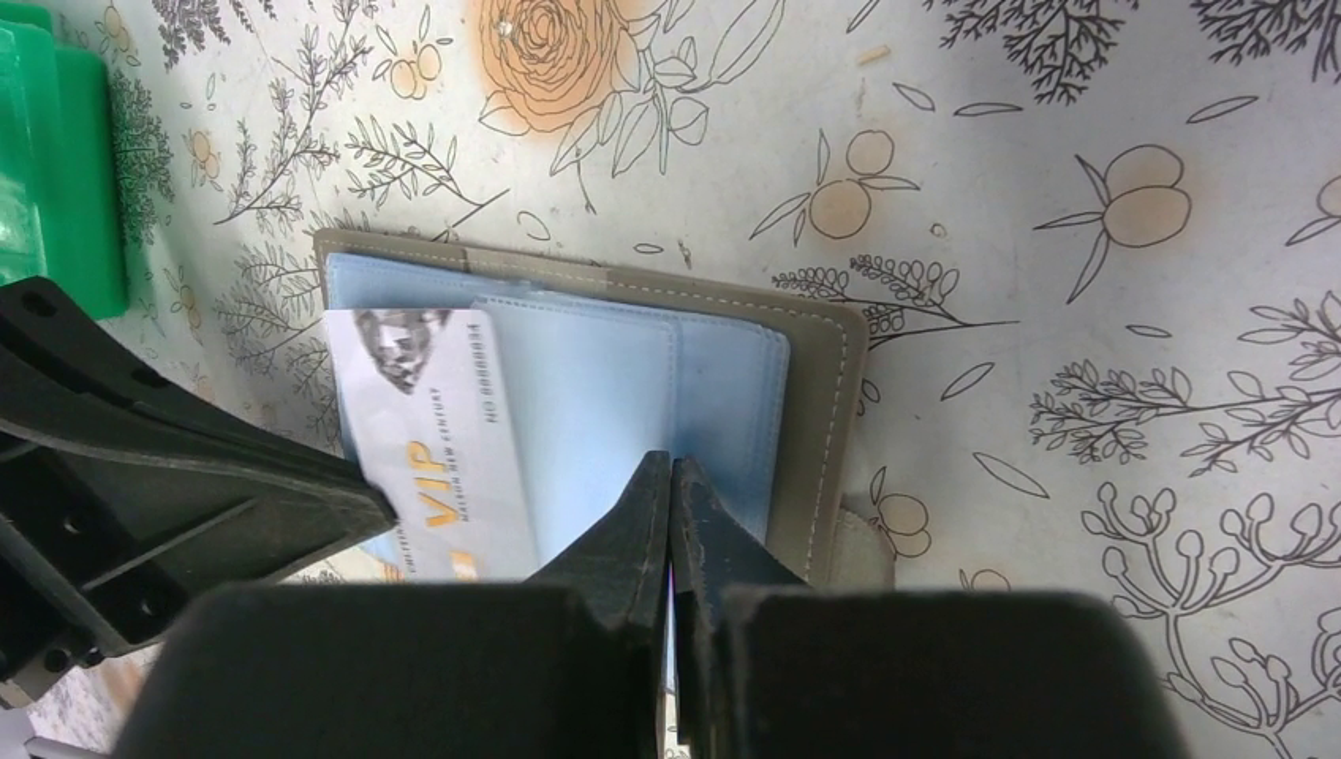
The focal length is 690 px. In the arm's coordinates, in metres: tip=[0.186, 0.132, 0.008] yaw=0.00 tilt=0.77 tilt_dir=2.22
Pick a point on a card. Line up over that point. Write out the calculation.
Card: at (411, 354)
Spot straight below the gripper: (693, 457)
Offset right in the picture ≈ -0.069 m
Offset up in the picture ≈ 0.020 m
Picture right, in the arm's axes = (cos(yaw), sin(yaw)) = (cos(0.00), sin(0.00)) = (1.000, 0.000)
Picture up, in the arm's axes = (-sin(yaw), cos(yaw)) = (0.000, 1.000)
Move = offset right × picture right + offset up × picture up = -0.069 × (1.000, 0.000) + 0.020 × (0.000, 1.000) = (-0.069, 0.020) m
New position = tip + move = (0.186, 0.132) + (-0.069, 0.020) = (0.117, 0.152) m
Length of the move = √((-0.069)² + 0.020²) = 0.072 m
Already lined up (within 0.02 m)? 0.072 ≥ 0.02, so no
